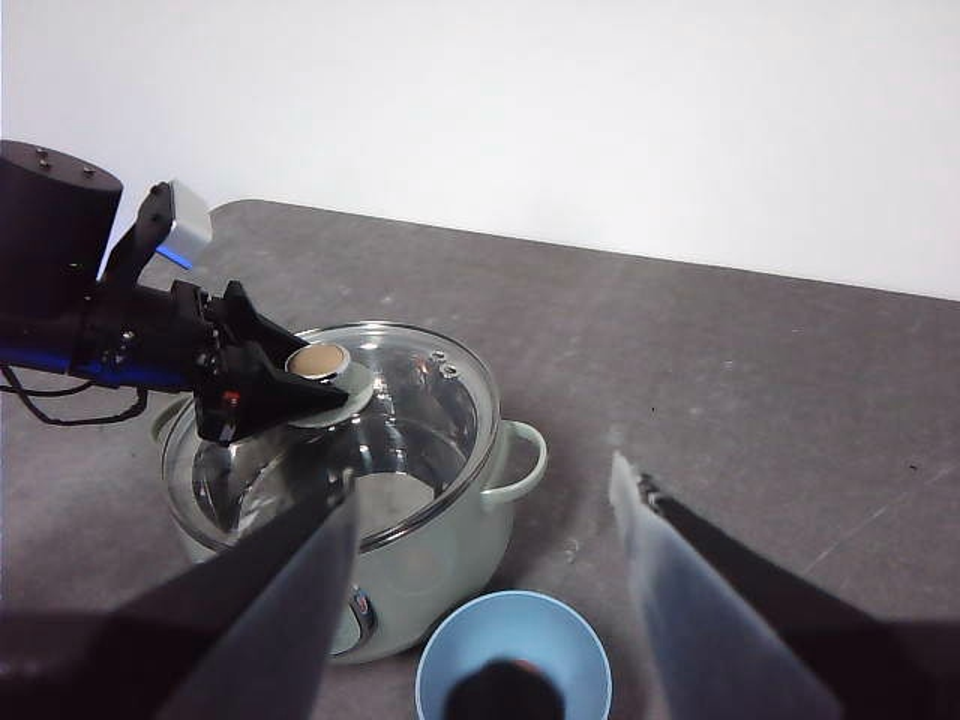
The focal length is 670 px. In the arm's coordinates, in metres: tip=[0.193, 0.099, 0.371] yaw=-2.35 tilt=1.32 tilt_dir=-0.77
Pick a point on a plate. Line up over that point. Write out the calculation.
Plate: at (578, 644)
Where the gripper would land: below the picture
Error right in the picture ≈ 0.047 m
Error up in the picture ≈ 0.159 m
Picture right, in the arm's axes = (cos(yaw), sin(yaw)) = (cos(-2.35), sin(-2.35)) = (-0.703, -0.711)
Picture up, in the arm's axes = (-sin(yaw), cos(yaw)) = (0.711, -0.703)
Move = error right · picture right + error up · picture up = 0.047 · (-0.703, -0.711) + 0.159 · (0.711, -0.703) = (0.080, -0.145) m
New position = tip + move = (0.193, 0.099) + (0.080, -0.145) = (0.273, -0.046) m
Length of the move = √(0.080² + (-0.145)²) = 0.166 m
Lined up to begin with (within 0.02 m)? 0.166 ≥ 0.02, so no
